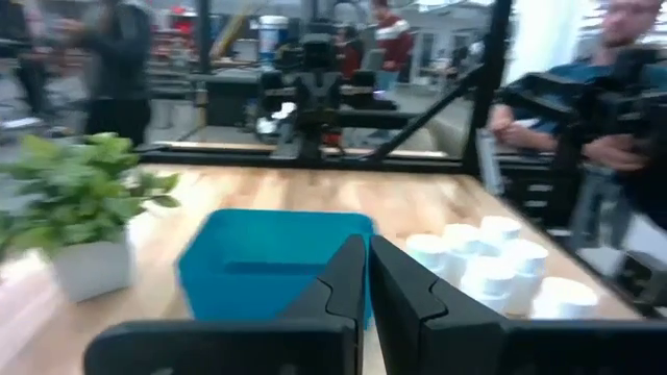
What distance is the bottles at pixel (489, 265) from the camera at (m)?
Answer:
0.316
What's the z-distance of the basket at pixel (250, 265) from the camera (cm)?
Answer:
42.0
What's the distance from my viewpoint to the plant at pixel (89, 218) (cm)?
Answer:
29.3
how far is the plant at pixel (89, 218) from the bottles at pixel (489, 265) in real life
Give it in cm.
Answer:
36.4
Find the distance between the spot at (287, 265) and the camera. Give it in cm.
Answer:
42.4
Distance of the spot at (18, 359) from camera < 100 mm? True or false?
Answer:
False.
